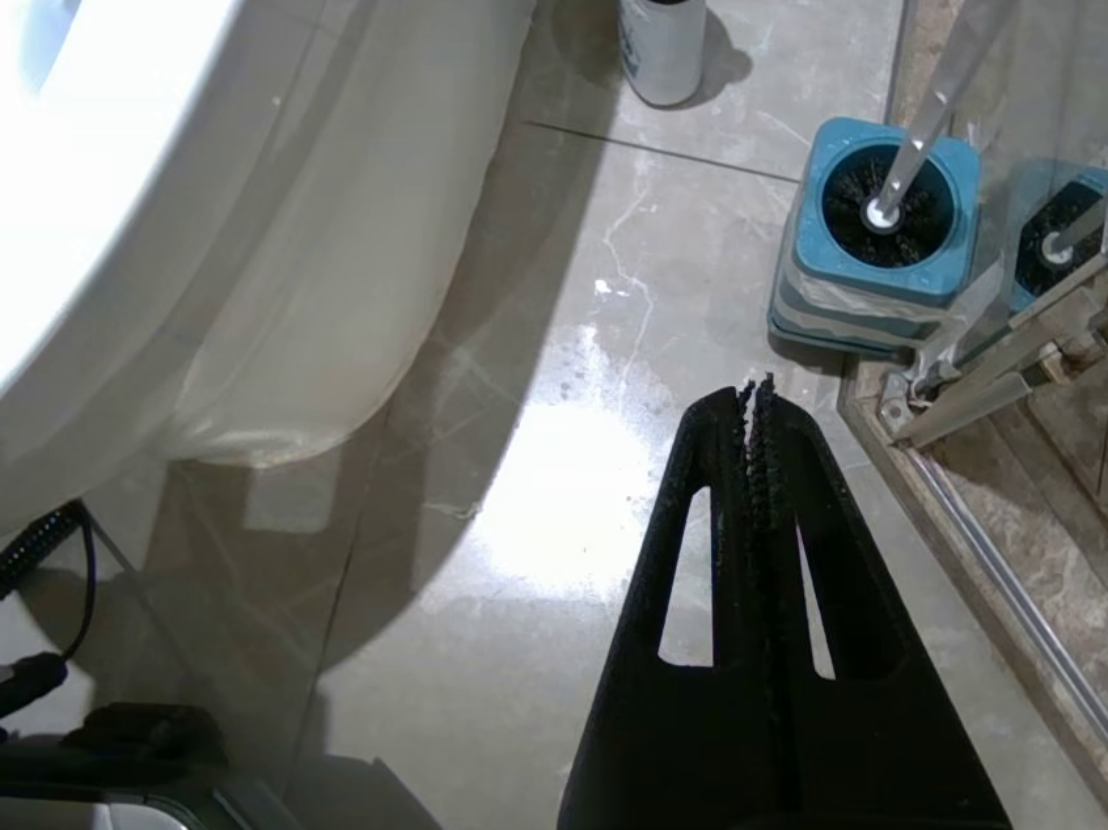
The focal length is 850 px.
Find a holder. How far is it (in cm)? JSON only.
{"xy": [879, 236], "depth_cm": 48.9}
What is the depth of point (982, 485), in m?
0.57
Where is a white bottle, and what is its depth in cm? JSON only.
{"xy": [662, 41], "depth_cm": 56.9}
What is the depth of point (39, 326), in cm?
24.0
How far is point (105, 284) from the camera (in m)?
0.25
